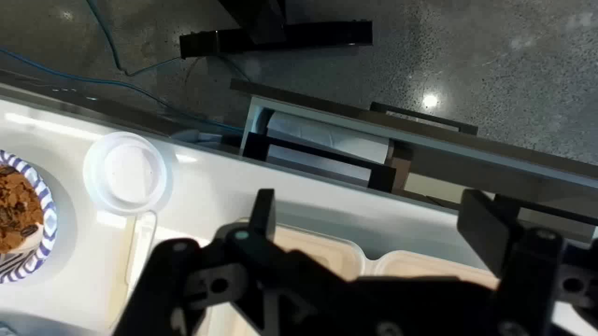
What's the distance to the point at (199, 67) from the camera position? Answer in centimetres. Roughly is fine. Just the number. 121
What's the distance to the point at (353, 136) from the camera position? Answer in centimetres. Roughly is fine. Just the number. 58
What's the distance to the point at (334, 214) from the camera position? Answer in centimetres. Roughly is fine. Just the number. 38
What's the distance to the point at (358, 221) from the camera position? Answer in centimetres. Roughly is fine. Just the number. 37
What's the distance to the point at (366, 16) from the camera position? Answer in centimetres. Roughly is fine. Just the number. 113
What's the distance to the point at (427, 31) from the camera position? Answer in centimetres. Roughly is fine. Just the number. 112
